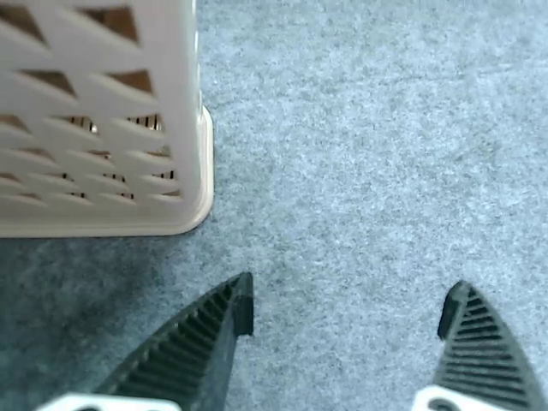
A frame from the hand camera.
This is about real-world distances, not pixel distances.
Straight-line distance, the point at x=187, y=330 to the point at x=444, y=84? Approx. 8.1 inches
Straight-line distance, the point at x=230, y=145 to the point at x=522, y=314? Approx. 6.3 inches
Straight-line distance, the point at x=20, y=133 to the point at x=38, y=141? Approx. 0.2 inches
